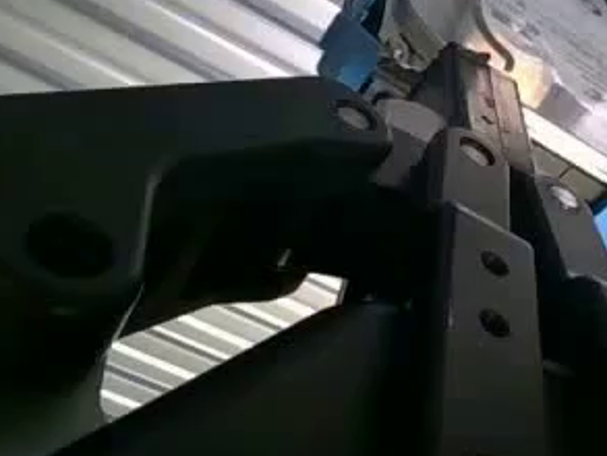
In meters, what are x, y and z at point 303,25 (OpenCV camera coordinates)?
(0.000, -0.084, 0.338)

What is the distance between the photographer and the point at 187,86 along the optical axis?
10.3 cm

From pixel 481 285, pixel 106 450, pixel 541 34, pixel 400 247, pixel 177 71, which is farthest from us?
pixel 177 71

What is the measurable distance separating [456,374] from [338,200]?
0.130 feet

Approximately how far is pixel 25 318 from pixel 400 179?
57 millimetres

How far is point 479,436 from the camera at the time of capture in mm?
71

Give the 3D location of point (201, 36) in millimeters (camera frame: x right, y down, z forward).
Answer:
(-42, -80, 347)

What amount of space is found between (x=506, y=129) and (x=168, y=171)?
0.07 metres

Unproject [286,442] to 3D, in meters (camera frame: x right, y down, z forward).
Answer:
(-0.001, 0.018, 0.075)

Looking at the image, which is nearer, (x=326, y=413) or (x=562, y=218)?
(x=326, y=413)

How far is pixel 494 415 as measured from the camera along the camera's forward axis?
0.07 m

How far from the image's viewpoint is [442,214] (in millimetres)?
99

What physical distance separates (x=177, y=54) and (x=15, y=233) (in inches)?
11.46

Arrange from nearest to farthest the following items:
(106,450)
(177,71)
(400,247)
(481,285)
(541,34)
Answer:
1. (106,450)
2. (481,285)
3. (400,247)
4. (541,34)
5. (177,71)

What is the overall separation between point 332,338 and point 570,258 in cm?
4.0

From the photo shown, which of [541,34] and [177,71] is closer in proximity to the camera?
[541,34]

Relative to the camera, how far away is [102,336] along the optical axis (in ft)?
0.25

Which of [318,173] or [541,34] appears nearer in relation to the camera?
[318,173]

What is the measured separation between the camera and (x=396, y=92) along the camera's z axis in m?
0.17

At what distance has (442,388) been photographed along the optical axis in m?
0.07

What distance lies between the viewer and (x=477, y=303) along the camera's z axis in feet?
0.28

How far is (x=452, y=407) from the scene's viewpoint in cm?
7.3
